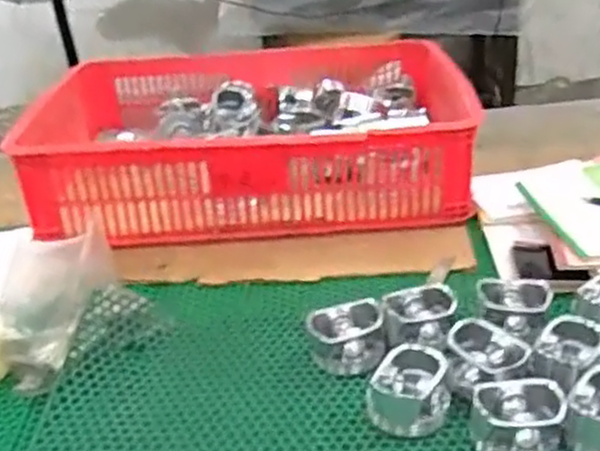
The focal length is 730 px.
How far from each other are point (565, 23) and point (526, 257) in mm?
1978

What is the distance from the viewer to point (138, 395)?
72.6 cm

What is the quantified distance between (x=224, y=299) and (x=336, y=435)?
0.847 feet

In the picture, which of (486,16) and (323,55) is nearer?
(323,55)

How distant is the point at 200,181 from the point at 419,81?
468mm

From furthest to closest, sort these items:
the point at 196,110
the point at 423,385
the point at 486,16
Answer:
1. the point at 486,16
2. the point at 196,110
3. the point at 423,385

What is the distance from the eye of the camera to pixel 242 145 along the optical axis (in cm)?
91.3

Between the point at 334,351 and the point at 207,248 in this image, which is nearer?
the point at 334,351

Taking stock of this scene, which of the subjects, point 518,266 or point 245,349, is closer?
point 245,349

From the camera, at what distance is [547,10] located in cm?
257.0

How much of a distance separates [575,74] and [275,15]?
1167 mm

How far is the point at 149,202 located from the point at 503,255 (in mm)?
455

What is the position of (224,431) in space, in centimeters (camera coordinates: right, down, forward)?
(-7.0, 19.0, 67.6)

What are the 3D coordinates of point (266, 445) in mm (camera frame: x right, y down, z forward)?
(-30, 198, 654)

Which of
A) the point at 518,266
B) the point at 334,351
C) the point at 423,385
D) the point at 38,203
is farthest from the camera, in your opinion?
the point at 38,203

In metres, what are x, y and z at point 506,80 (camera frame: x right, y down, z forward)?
(0.697, -0.488, 2.411)

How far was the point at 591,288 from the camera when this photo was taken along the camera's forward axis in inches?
29.36

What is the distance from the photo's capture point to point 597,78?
2.633 metres

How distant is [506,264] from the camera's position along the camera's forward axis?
2.872 ft

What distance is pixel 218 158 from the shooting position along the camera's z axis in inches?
36.09

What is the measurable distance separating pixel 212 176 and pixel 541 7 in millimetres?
2038

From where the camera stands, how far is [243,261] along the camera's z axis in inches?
36.62

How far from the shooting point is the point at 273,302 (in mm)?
845
